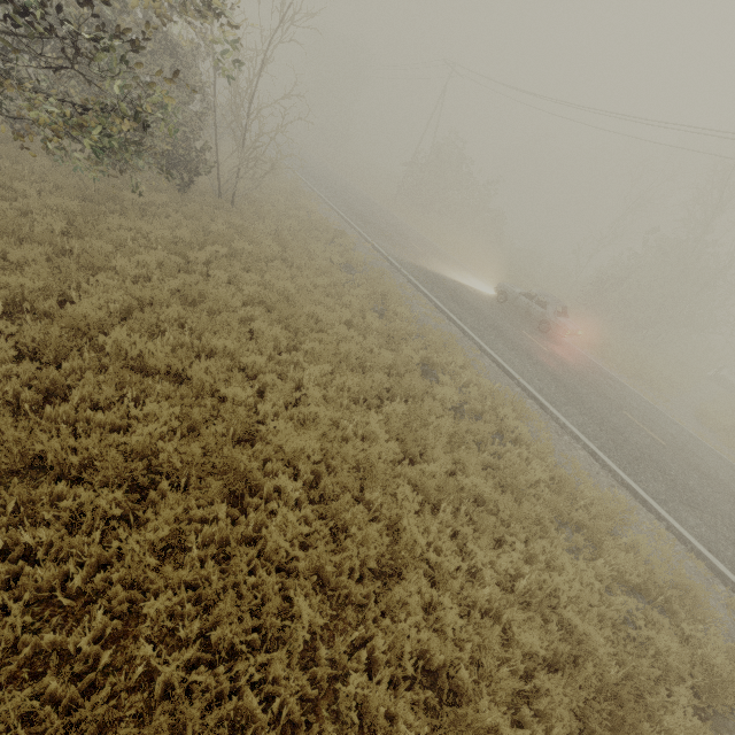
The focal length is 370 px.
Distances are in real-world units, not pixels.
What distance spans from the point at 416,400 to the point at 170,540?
17.7ft

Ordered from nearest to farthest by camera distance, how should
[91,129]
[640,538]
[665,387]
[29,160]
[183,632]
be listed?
[183,632] < [91,129] < [640,538] < [29,160] < [665,387]

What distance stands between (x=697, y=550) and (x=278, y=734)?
905 cm

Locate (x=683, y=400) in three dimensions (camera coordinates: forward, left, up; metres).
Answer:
(18.36, -15.81, -1.64)

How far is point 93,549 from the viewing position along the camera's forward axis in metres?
3.80

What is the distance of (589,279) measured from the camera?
27531 mm

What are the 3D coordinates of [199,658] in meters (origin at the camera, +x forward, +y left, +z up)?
(3.57, 1.64, -2.83)

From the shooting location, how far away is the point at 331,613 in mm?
4469

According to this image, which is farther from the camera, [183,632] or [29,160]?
[29,160]

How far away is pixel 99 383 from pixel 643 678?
8.57 m

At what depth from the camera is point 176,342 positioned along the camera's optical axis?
7184 mm

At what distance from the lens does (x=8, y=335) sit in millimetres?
6043

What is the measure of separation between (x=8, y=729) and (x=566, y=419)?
11.6m

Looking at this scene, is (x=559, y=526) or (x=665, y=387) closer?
(x=559, y=526)

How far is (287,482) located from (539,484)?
531cm

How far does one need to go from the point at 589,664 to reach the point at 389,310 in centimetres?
965

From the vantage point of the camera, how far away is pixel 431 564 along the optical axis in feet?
16.4

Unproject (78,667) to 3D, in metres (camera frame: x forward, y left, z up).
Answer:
(3.18, 2.50, -2.60)

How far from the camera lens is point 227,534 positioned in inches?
179

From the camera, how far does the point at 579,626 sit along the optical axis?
196 inches

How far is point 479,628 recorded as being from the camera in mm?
4719

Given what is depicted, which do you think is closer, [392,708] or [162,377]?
[392,708]

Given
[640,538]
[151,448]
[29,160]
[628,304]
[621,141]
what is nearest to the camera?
[151,448]
